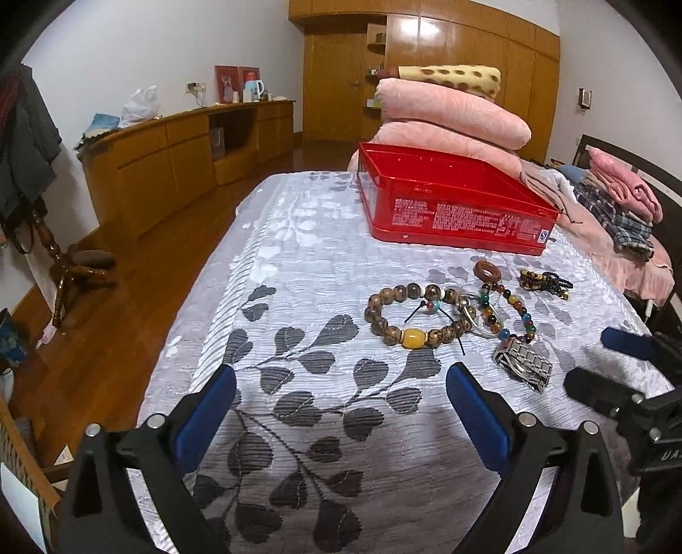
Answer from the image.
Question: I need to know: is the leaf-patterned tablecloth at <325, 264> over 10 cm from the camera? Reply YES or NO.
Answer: YES

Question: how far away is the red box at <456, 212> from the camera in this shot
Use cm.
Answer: Approximately 24.1 cm

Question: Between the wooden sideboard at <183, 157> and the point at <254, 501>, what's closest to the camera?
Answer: The point at <254, 501>

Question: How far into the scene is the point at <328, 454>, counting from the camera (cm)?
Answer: Approximately 11.0 cm

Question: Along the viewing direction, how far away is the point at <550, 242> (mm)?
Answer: Approximately 312 mm

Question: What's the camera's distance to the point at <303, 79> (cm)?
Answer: Approximately 295.4 cm

